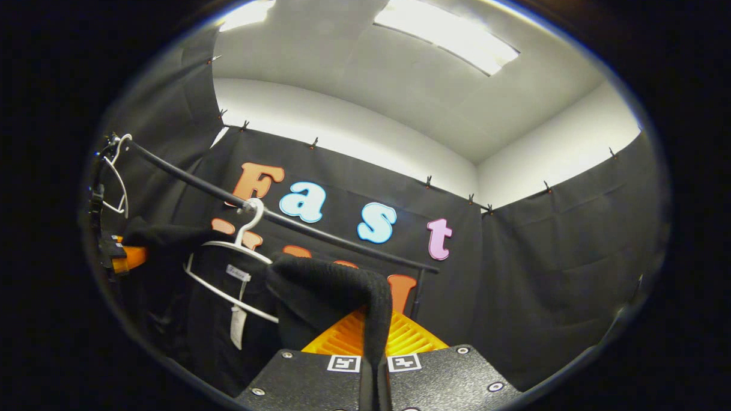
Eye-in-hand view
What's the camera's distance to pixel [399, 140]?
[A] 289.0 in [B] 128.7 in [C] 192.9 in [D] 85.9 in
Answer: D
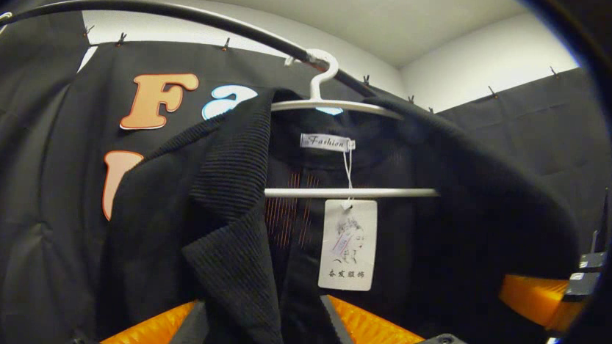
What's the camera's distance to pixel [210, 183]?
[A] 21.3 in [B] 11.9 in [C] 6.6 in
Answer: C
